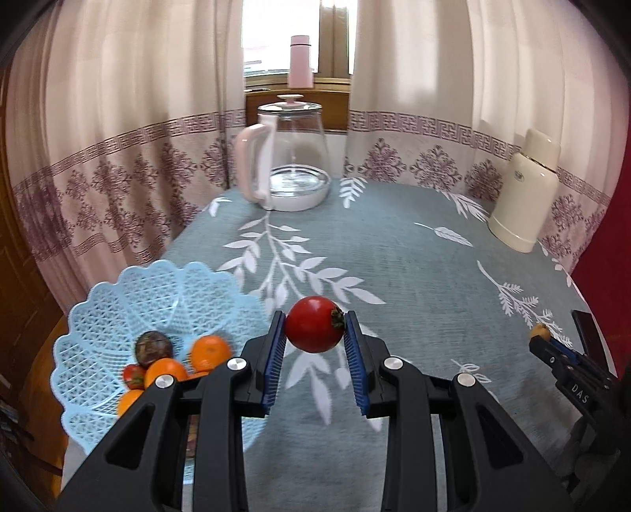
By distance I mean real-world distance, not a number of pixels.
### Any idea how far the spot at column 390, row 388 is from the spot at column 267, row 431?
0.145 m

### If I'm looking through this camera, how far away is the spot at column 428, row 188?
0.544 m

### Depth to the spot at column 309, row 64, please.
0.478 m

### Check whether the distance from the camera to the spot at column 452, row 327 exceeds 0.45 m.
No

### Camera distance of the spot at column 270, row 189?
0.413 m

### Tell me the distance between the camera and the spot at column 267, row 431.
0.157 m

